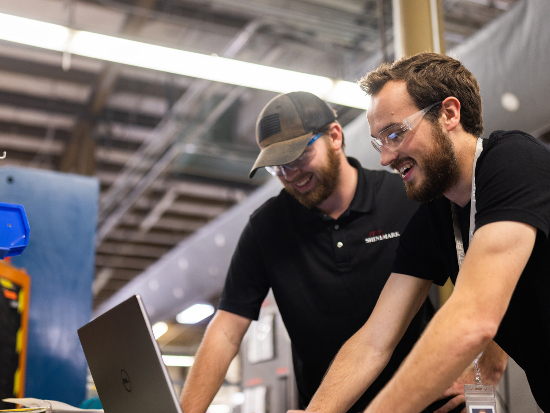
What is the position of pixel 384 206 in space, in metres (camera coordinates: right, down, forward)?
(0.32, 0.00, 1.98)

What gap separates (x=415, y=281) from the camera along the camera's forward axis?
157cm

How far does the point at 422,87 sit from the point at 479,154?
0.23 m

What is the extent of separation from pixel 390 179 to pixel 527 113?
1.66 metres

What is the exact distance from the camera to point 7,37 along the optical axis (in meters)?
3.42

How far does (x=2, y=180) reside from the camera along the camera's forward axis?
11.8ft

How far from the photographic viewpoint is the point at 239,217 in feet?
17.9

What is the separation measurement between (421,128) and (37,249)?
105 inches

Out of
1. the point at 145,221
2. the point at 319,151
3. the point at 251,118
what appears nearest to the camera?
the point at 319,151

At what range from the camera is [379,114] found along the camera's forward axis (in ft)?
5.00

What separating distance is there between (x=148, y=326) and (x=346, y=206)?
3.29ft

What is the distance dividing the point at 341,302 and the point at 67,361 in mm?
2069

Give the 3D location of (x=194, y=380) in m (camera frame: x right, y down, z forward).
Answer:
(-0.22, 0.47, 1.83)

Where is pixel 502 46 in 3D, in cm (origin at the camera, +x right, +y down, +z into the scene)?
(118, -83, 348)

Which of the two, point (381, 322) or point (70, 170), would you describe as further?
point (70, 170)

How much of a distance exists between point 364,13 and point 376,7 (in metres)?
0.12

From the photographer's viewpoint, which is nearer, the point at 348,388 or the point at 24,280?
the point at 348,388

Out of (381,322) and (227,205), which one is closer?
(381,322)

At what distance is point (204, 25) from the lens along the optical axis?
5808 millimetres

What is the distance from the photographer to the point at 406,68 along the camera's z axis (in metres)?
1.54

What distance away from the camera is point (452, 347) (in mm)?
1148

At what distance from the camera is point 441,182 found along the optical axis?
1.44 meters

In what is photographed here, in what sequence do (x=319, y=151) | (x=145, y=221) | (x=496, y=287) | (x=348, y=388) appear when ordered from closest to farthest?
(x=496, y=287) < (x=348, y=388) < (x=319, y=151) < (x=145, y=221)
